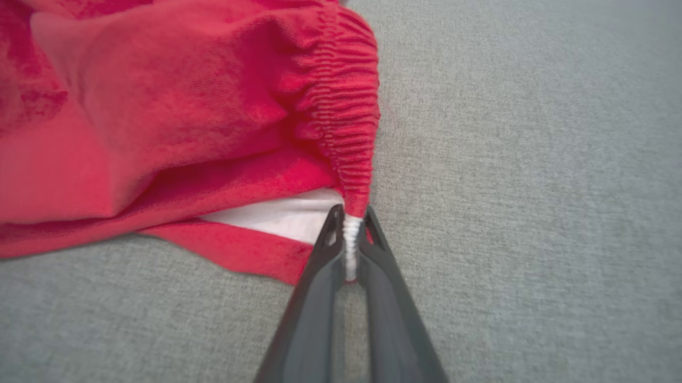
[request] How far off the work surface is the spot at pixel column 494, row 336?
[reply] 0.0 centimetres.
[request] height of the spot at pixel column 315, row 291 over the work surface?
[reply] 3.0 centimetres.
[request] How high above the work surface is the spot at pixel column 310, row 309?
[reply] 3.2 centimetres.
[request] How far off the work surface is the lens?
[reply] 9.9 centimetres.
